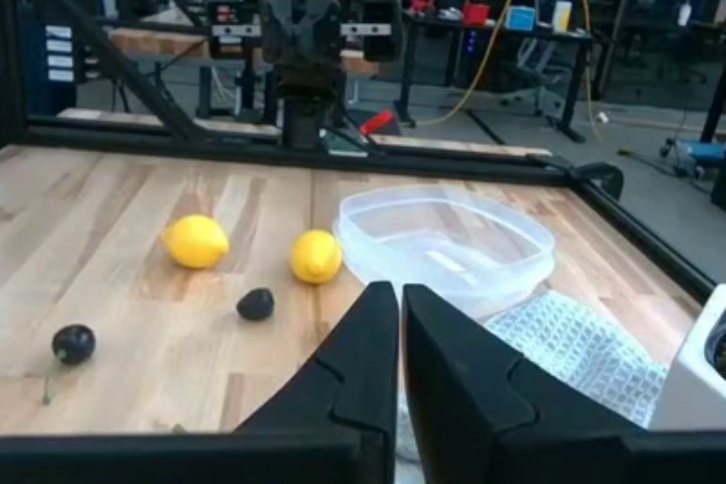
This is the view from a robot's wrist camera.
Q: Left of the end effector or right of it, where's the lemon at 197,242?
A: Left.
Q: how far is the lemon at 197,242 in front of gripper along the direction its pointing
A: About 13.2 in.
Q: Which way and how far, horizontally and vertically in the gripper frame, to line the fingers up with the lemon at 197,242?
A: Left 5.4 in, down 5.4 in.
